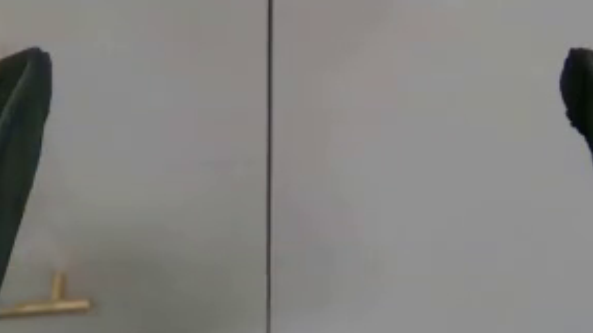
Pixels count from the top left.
Along the viewing direction, how far away is the spot at (423, 257)? Give it in meters.
Answer:
0.568 meters
By how much does the camera's distance to the spot at (354, 215) exceed its distance to the spot at (279, 117)? Give it in meters.
Answer:
0.097 meters
the depth at the spot at (111, 202)? Give it in meters.
Answer:
0.452 meters
Give an estimate of the distance between the spot at (354, 215) and the spot at (111, 202). Give it in meters.
Answer:
0.173 meters
Would you say the spot at (460, 219) is behind the spot at (113, 90), depth-wise, from the camera's view? Reply YES or NO.
Answer:
YES
